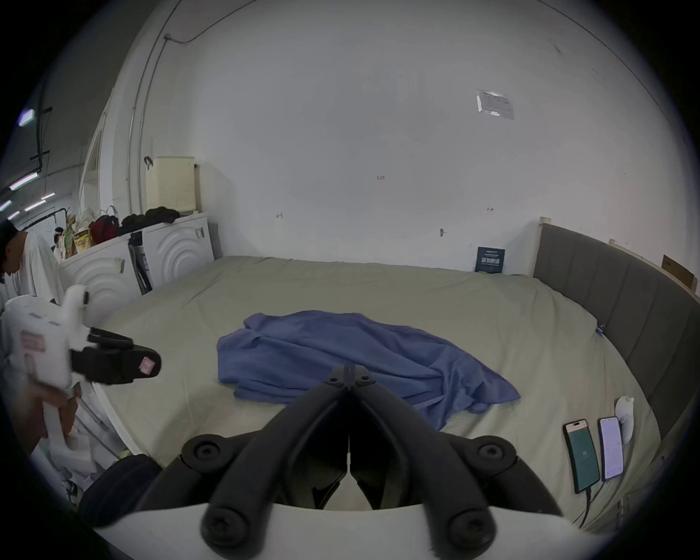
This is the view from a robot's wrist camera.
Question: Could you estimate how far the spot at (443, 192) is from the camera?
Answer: 37.8 inches, roughly.

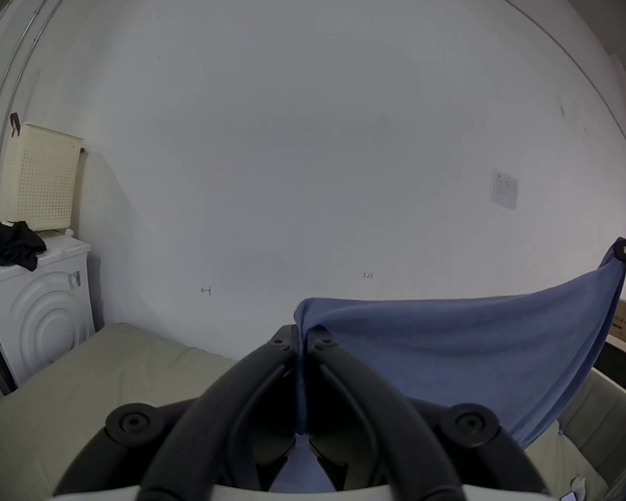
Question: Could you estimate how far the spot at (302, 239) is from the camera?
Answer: 35.4 inches, roughly.

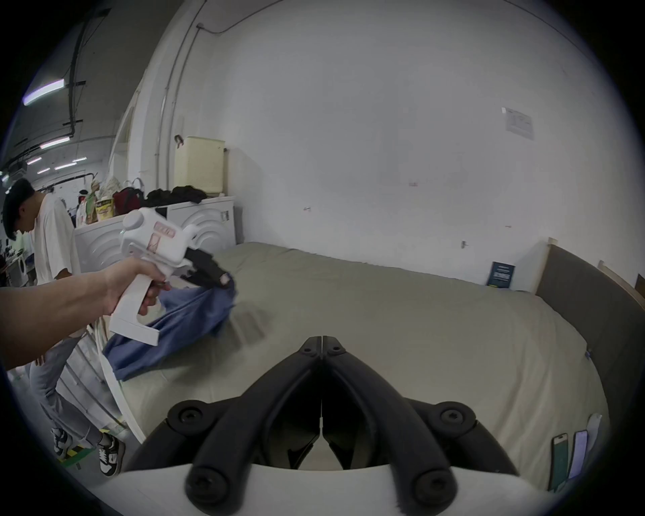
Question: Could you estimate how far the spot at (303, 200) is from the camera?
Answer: 47.9 inches, roughly.

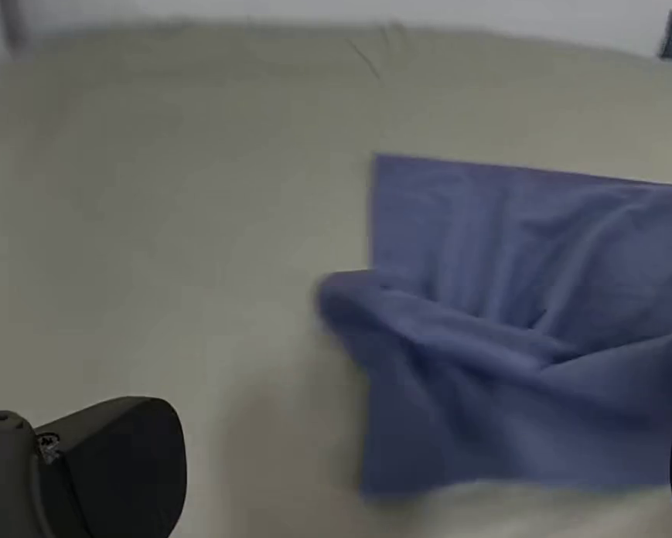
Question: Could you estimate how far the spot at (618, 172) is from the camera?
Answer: 17.0 inches, roughly.

